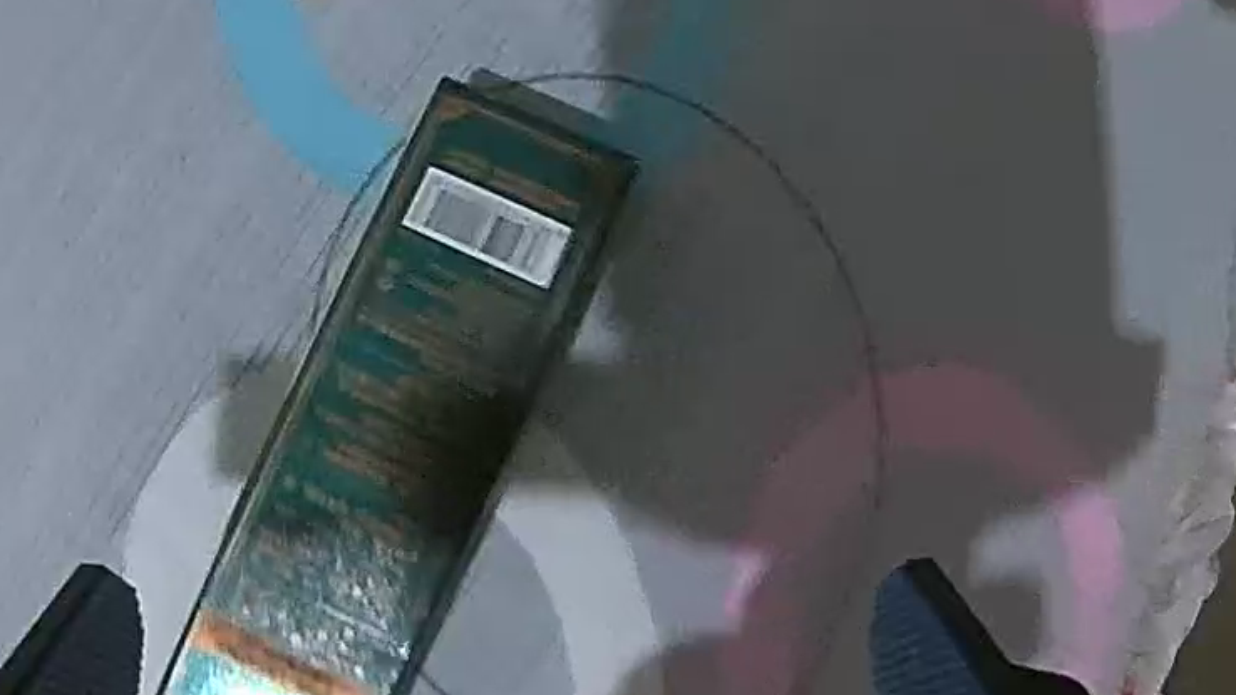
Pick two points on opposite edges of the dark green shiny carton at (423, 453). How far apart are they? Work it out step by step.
True span ≈ 3.6 cm
Opposite edges: (286, 391), (498, 488)
Span in the image = √((498 − 286)² + (488 − 391)²) = 233 px
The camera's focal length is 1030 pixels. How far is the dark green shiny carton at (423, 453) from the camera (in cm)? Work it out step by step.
Depth = focal length × true span / span in the image = 1030 × 3.6 / 233 = 15.9 cm
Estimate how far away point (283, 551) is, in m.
0.155
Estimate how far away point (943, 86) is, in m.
0.184
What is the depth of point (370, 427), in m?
0.158
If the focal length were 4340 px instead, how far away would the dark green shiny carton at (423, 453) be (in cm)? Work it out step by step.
Depth = focal length × true span / span in the image = 4340 × 3.6 / 233 = 67.1 cm
